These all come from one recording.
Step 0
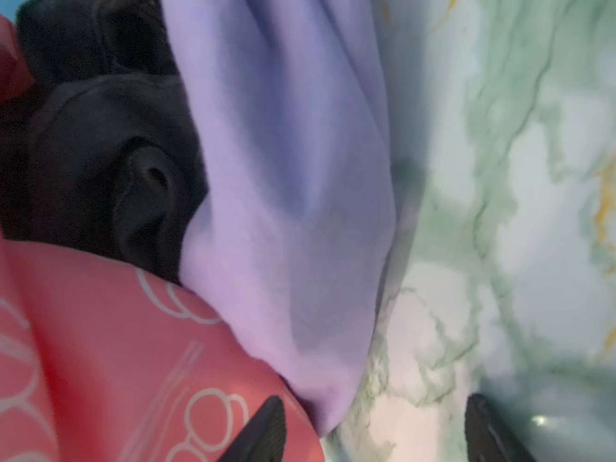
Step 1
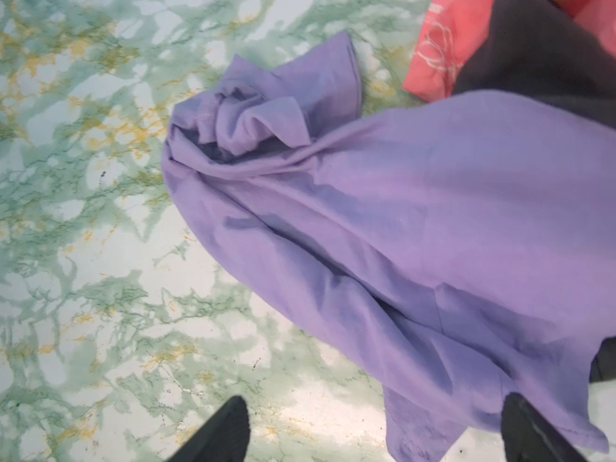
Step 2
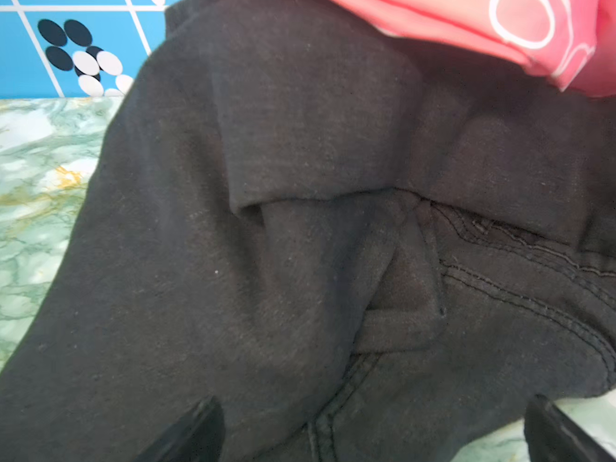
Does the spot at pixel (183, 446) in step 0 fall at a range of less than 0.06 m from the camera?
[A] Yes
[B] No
[B]
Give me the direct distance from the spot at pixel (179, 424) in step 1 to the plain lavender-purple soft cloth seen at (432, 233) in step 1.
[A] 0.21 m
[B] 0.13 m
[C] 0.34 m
[C]
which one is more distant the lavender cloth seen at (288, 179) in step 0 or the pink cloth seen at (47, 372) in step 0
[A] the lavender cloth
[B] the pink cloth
[B]
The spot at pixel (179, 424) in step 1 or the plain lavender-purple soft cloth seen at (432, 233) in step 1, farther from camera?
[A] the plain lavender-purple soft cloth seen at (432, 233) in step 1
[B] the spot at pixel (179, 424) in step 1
[B]
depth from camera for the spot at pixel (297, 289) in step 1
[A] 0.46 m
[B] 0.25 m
[B]
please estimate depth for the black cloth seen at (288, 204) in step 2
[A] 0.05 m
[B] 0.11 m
[B]
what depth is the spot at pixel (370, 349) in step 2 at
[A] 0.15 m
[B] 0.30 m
[A]
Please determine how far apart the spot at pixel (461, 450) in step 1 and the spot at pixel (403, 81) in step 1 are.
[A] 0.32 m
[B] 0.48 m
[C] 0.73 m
[A]
